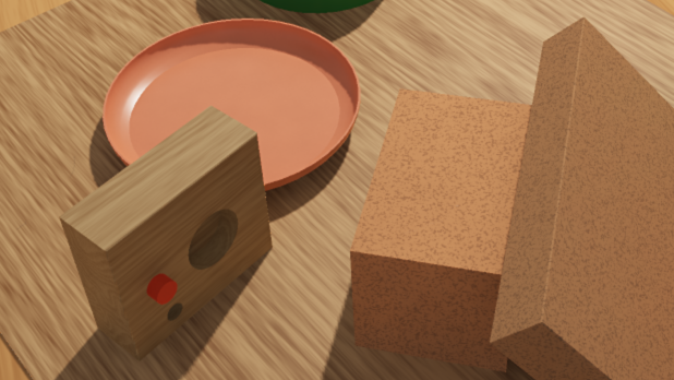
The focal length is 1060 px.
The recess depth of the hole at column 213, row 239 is 11 mm.
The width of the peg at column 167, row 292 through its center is 11 mm.
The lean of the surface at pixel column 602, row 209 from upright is 45°.
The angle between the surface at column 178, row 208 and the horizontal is 90°.
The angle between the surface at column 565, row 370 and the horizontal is 90°.
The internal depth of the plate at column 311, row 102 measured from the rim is 12 mm.
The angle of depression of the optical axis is 46°.
